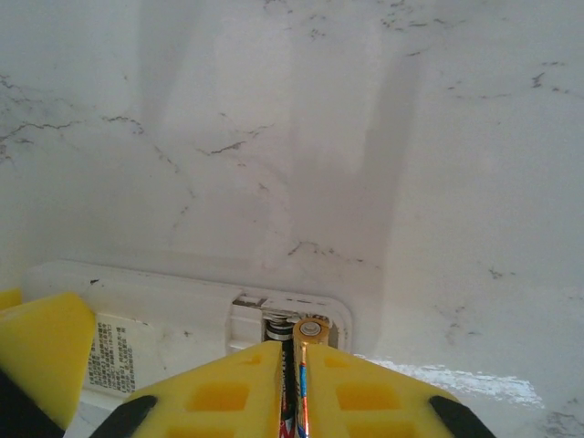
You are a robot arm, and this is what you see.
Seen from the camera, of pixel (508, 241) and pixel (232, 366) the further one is pixel (508, 241).
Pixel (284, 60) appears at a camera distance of 11 cm.
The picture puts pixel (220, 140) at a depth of 12 cm.
